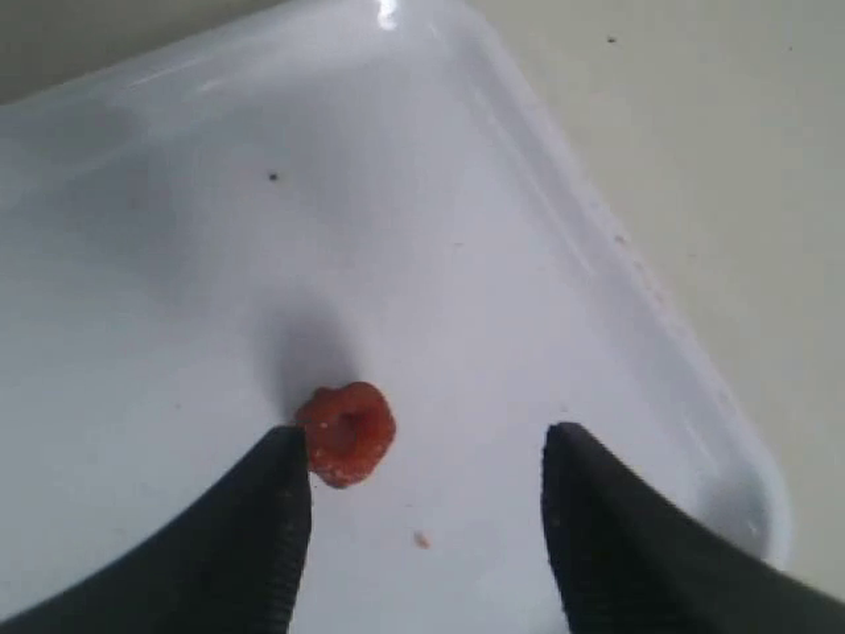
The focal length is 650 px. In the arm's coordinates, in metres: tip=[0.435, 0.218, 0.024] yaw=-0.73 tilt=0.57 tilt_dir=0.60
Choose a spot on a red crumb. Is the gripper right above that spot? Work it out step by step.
Red crumb: at (347, 422)
Where the gripper would land: (395, 458)
Gap right in the picture: about -0.013 m
Gap up in the picture: about 0.009 m
Picture right, in the arm's axes = (cos(yaw), sin(yaw)) = (cos(-0.73), sin(-0.73)) = (0.745, -0.667)
Picture up, in the arm's axes = (-sin(yaw), cos(yaw)) = (0.667, 0.745)
Move = gap right * picture right + gap up * picture up = -0.013 * (0.745, -0.667) + 0.009 * (0.667, 0.745) = (-0.004, 0.015) m
Target = tip + move = (0.435, 0.218) + (-0.004, 0.015) = (0.431, 0.233) m
Length of the move = sqrt((-0.004)^2 + 0.015^2) = 0.016 m
Lined up (within 0.02 m)? 0.016 < 0.02, so yes
